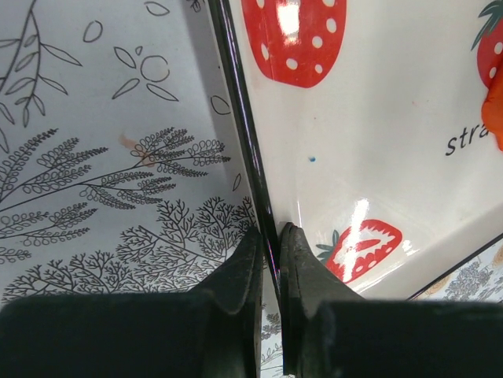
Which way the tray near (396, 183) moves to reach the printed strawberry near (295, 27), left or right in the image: left.
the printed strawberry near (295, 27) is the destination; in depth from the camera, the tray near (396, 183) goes closer
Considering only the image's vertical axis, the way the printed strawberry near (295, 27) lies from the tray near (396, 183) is up.
